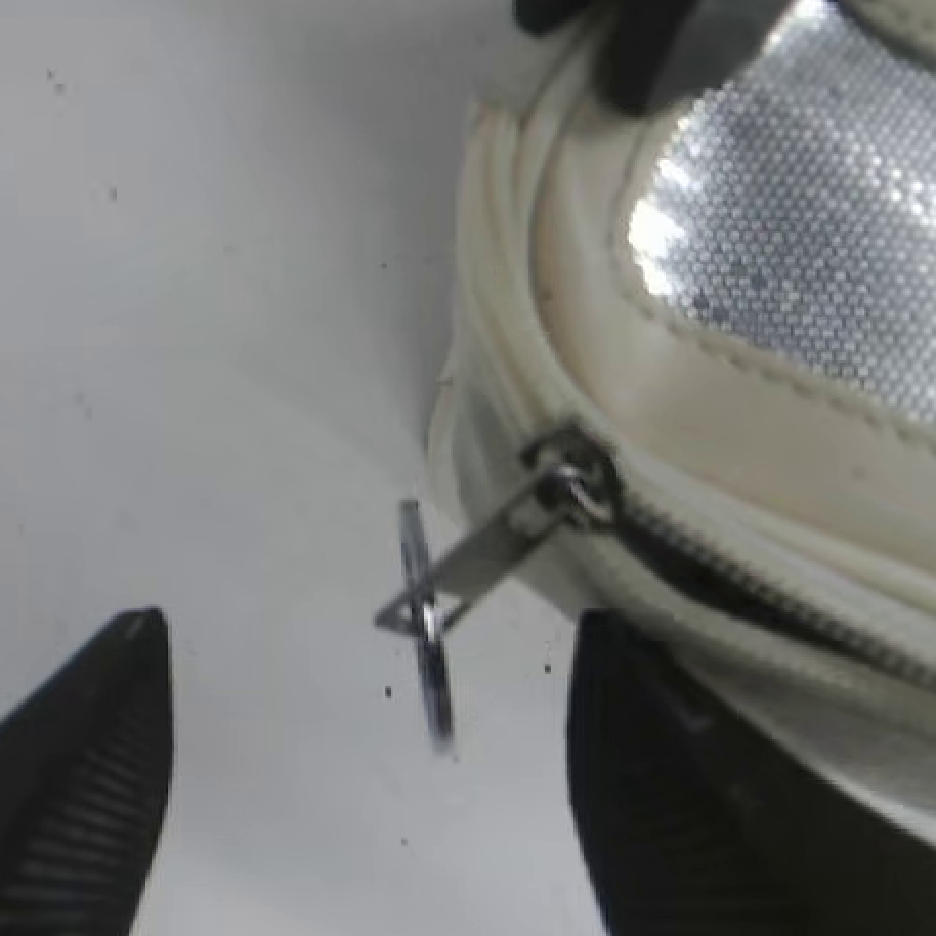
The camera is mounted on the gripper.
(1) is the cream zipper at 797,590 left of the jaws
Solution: No.
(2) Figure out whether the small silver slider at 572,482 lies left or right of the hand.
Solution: Right.
